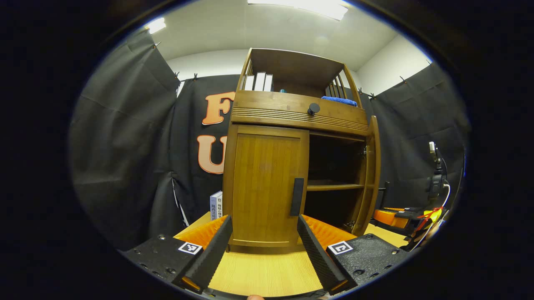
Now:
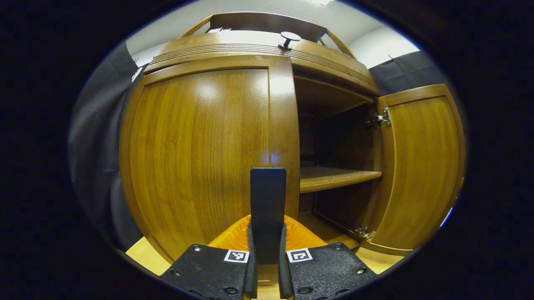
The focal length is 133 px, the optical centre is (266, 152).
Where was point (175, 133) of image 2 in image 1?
[264, 161]
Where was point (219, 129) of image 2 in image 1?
[283, 161]
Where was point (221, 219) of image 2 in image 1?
[279, 196]
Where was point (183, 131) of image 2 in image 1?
[268, 160]
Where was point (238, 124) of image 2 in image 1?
[290, 159]
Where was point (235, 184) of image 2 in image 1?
[287, 181]
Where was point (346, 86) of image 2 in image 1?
[342, 134]
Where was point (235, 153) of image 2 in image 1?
[288, 170]
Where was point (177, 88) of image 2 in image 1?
[262, 139]
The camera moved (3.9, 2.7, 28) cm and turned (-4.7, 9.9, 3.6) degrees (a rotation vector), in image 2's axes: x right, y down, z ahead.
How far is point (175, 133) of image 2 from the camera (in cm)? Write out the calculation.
Match in image 1: (264, 161)
Lens distortion: too large to triangulate
Depth ≈ 14.2 cm
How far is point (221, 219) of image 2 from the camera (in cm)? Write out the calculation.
Match in image 1: (279, 196)
Lens distortion: too large to triangulate
Depth ≈ 14.8 cm
